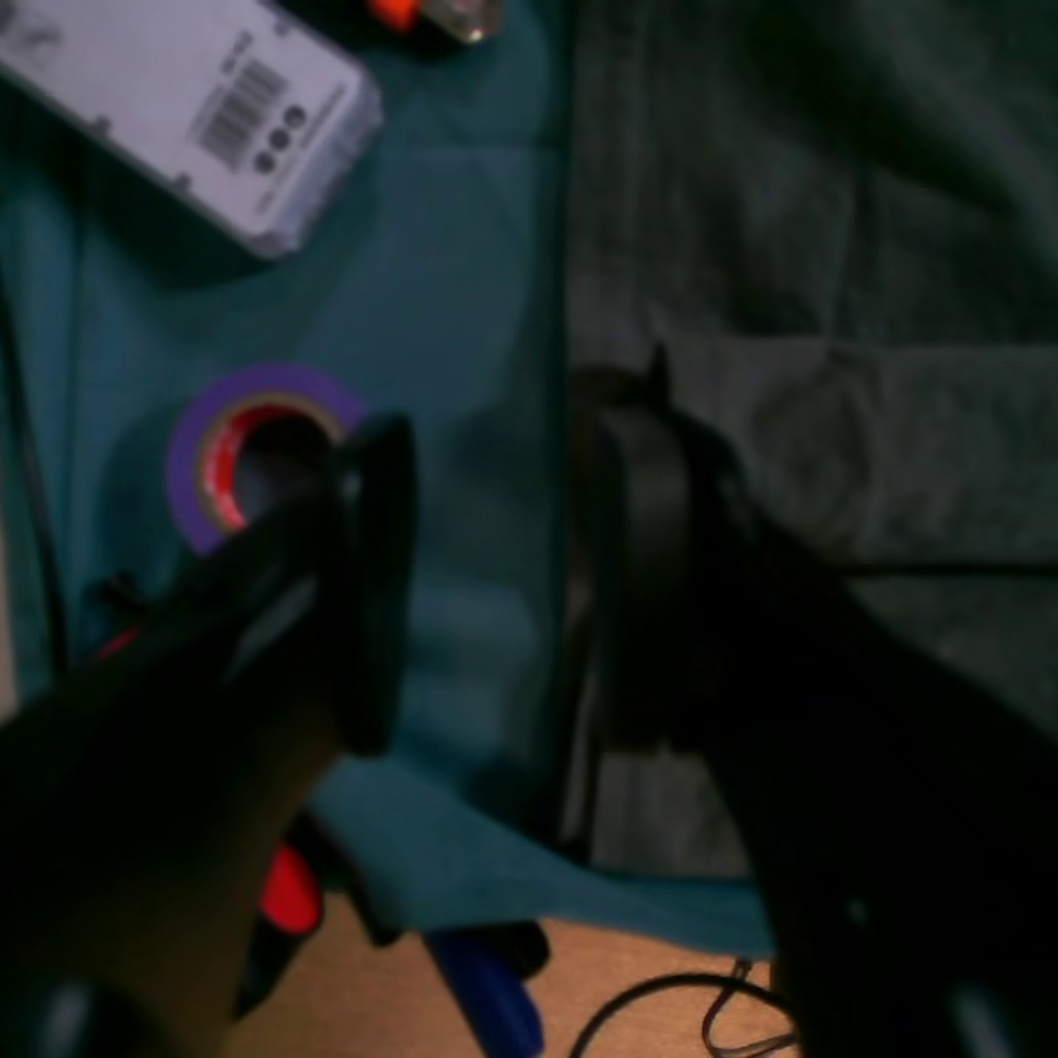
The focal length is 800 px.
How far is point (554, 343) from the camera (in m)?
0.192
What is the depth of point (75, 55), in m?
0.186
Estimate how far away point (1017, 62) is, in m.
0.179
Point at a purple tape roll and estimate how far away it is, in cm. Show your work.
Pixel: (275, 391)
Edges: (169, 504), (321, 373)
Span in pixels = √((321 - 169)² + (504 - 373)²) = 201 px
Physical span ≈ 4.7 cm
Depth = focal length · physical span / span in pixels = 800 · 4.7 / 201 = 18.7 cm
